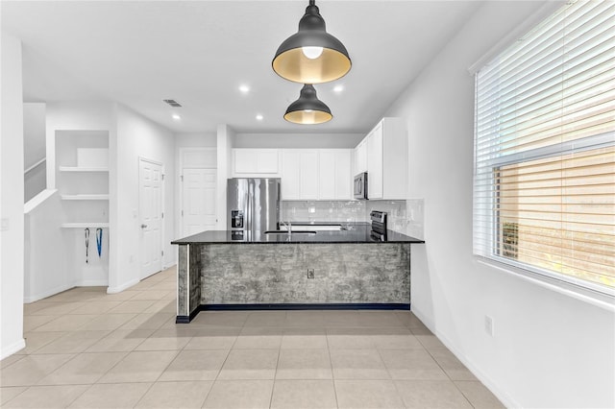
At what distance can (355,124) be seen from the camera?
5332 mm

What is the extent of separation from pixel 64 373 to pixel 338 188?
14.6 ft

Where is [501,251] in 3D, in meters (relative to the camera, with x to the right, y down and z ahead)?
(1.26, 0.30, 1.99)

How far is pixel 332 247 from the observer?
143 inches

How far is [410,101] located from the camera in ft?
11.6

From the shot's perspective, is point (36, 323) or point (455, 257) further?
point (36, 323)

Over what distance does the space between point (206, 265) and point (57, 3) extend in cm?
262

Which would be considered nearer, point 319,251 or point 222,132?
point 319,251

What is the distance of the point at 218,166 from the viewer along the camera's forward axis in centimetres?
533

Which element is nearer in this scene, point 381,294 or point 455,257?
point 455,257

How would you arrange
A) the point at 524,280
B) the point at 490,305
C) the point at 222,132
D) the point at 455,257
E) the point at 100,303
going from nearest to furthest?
the point at 524,280 < the point at 490,305 < the point at 455,257 < the point at 100,303 < the point at 222,132

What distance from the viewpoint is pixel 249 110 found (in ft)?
15.0

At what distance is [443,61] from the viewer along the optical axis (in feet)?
9.00

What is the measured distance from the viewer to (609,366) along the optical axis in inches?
49.3

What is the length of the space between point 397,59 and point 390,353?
8.80 feet

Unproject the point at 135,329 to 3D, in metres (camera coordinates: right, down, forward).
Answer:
(-1.71, 1.25, 3.05)

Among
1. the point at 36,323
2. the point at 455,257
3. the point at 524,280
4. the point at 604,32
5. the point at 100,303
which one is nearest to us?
the point at 604,32

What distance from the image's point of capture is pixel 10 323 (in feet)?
8.39

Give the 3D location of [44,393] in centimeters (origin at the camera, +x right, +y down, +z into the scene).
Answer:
(-174, 125, 203)

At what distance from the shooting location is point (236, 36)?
100 inches

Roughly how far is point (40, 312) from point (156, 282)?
1.45 m

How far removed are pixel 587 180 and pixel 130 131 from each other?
16.9 ft

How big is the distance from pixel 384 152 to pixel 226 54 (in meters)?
2.02
